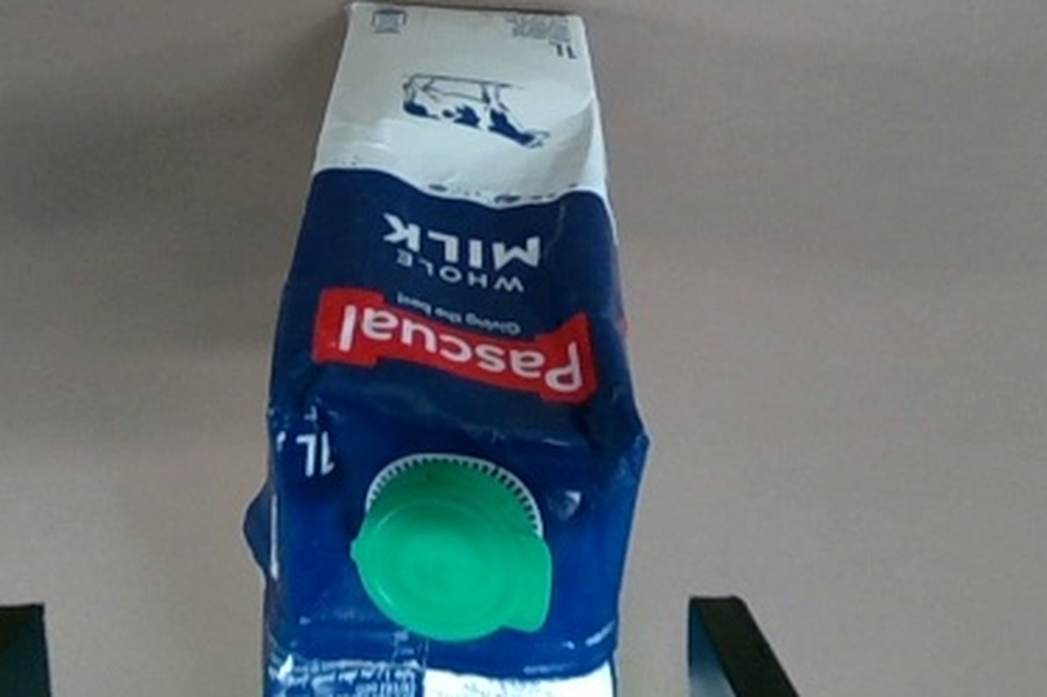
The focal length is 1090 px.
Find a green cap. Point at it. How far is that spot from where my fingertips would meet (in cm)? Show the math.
Where the fingertips would meet: pixel (369, 617), depth: about 16.4 cm
Green cap: pixel (449, 552), depth: about 18.6 cm
Ahead = object depth - fingertip depth = 18.6 - 16.4 = 2.2 cm
Right of the fingertips: about 1.2 cm
Down from the fingertips: about -0.3 cm
Total distance = sqrt(ahead^2 + right^2 + down^2) = sqrt(2.2^2 + 1.2^2 + (-0.3)^2) = 2.5 cm
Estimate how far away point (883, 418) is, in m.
0.434
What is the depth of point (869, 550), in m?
0.472
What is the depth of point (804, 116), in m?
0.369
